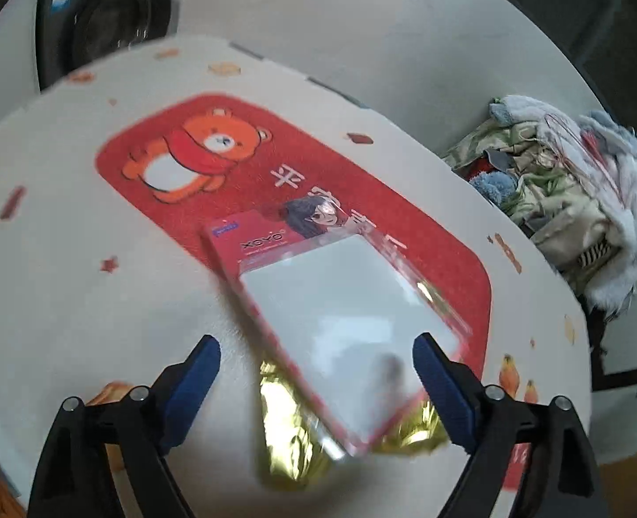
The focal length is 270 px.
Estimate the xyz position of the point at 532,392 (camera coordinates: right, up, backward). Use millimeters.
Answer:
(218, -134, -185)

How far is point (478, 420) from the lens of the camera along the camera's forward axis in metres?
0.06

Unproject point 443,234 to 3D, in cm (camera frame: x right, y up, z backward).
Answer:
(12.5, 2.6, -25.2)

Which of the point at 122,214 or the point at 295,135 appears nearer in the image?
the point at 122,214

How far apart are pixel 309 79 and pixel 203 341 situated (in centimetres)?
41.0

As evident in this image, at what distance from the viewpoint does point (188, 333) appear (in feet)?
0.42

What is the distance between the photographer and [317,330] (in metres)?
0.12

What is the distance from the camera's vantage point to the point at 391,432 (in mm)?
99

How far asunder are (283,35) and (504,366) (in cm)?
111.4

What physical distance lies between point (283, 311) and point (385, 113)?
1.02 m

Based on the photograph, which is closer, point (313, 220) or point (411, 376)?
point (411, 376)

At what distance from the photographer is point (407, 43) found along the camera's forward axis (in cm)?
67.8

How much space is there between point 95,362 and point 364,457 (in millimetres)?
156

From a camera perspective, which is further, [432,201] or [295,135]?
[432,201]

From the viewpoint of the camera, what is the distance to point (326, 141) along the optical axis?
266mm

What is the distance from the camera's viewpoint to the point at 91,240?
0.424 ft

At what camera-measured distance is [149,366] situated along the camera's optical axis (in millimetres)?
111

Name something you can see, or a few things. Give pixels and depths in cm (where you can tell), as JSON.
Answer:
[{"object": "red bear mat", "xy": [362, 195], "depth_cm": 23.7}, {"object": "pink-and-clear plastic package", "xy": [318, 309]}]
